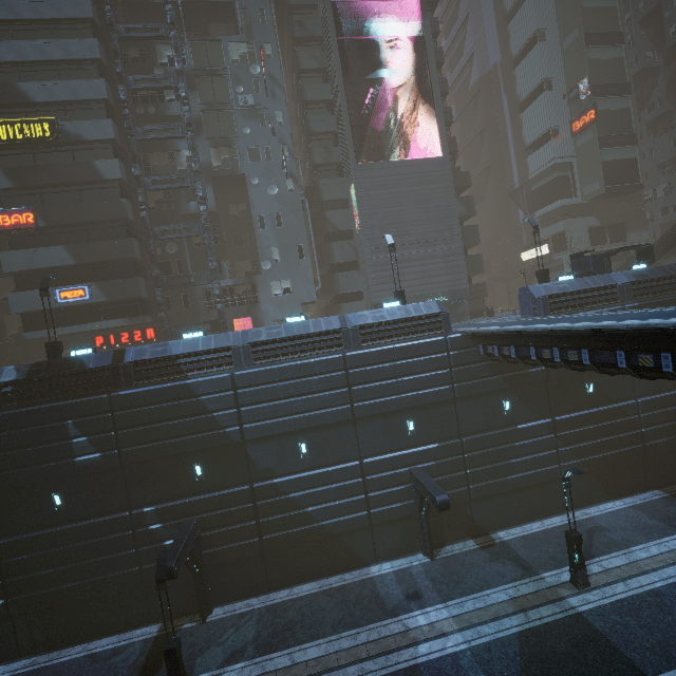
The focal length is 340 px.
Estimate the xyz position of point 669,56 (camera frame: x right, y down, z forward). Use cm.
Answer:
(4482, -3810, 4575)

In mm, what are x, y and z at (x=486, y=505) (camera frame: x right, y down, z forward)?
(8768, 9891, 19969)

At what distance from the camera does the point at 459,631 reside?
14.2m

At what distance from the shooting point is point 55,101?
2498 centimetres

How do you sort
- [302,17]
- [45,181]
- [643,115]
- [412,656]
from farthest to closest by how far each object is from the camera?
1. [643,115]
2. [302,17]
3. [45,181]
4. [412,656]

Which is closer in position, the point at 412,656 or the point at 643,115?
the point at 412,656

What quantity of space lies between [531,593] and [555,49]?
5757 cm

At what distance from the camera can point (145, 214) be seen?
87.3 feet

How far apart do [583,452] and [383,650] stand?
15.9m

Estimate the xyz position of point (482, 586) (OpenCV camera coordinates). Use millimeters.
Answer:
(6938, 11970, 16266)

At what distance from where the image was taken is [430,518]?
19.5 meters

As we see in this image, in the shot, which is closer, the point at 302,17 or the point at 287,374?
the point at 287,374

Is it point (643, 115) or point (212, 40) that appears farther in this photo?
point (643, 115)

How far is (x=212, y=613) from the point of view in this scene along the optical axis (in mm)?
17297

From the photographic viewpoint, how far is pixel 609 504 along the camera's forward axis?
20.8 meters

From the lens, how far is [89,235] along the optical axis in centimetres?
2562

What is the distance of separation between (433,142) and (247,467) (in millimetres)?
33198

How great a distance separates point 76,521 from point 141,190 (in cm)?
2297

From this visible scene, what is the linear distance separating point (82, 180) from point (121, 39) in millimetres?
12158

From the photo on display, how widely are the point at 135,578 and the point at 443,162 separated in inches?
1464

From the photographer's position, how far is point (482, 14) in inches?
1984

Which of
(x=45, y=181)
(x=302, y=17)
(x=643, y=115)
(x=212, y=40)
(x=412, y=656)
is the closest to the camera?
(x=412, y=656)

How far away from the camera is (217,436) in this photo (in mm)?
17484
